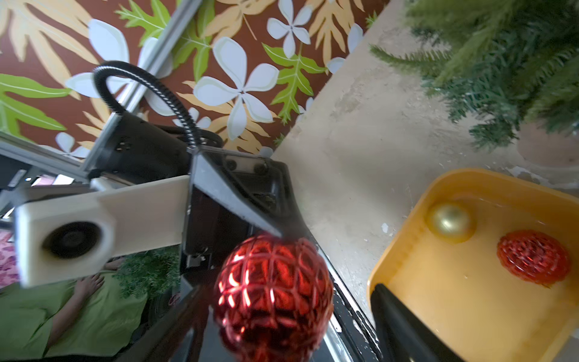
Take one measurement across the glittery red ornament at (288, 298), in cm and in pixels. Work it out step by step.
Actual size ≈ 5.1 cm
Edges: (214, 298), (332, 298)
Size in pixels = 332 - 214 = 118 px
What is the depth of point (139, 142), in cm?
17.8
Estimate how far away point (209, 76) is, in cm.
57.2
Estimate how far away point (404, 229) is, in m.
0.30
